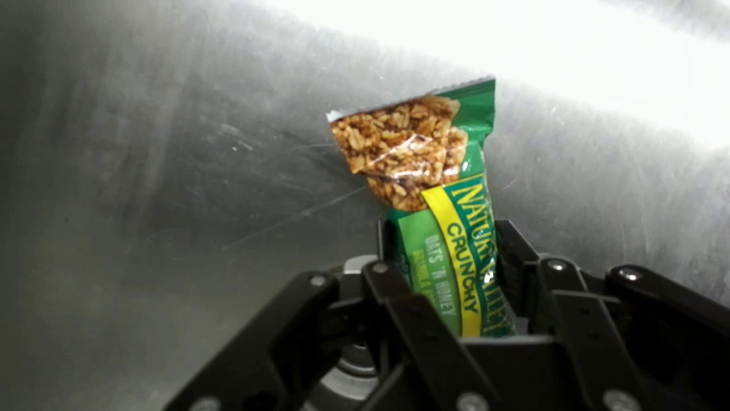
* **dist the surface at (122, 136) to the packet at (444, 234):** 155 mm
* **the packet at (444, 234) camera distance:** 151 mm
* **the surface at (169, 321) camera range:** 215 mm
